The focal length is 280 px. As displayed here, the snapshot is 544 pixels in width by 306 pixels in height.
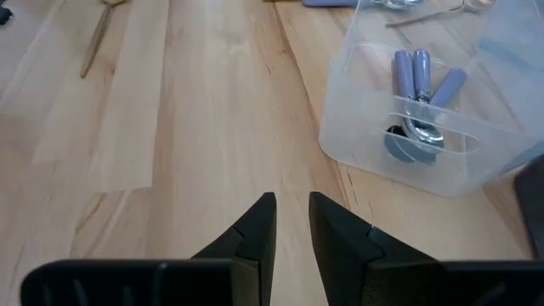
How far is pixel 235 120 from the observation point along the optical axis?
0.244 m

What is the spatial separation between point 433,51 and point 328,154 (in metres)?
0.211

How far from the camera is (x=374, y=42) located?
0.326 meters

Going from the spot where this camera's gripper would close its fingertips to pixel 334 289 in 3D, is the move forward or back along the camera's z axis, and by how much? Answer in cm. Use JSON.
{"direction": "back", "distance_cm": 2.6}

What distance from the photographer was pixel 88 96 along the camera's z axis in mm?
252

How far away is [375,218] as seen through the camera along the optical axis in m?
0.196

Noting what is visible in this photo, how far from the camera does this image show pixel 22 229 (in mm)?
180

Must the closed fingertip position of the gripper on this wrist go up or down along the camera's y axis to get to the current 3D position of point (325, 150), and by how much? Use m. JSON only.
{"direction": "up", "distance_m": 0.022}

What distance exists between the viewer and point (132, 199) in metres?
0.195

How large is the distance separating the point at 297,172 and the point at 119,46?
24.1 cm

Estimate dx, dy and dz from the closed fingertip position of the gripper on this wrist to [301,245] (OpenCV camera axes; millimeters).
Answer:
(10, 42, 73)

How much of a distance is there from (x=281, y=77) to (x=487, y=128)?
18.2 cm

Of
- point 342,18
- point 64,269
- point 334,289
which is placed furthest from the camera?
point 342,18

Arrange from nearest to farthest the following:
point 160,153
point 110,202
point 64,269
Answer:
point 64,269 < point 110,202 < point 160,153

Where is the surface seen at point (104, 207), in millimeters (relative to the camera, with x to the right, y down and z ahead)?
(-115, 37, 191)

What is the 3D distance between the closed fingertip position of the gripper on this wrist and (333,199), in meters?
0.102

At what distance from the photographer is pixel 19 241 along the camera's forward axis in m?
0.175

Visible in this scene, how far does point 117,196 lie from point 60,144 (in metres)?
0.074

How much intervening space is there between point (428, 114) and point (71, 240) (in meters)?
0.231

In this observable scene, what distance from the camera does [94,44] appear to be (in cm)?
29.7

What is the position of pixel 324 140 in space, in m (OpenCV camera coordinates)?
(0.043, -0.011, 0.220)

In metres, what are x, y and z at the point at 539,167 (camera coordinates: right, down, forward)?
(0.210, 0.010, 0.214)

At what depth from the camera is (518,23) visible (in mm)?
367

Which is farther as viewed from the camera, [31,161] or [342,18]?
[342,18]

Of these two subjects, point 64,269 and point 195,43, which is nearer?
point 64,269

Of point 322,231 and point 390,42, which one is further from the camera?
point 390,42

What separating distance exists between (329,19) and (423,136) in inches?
8.58
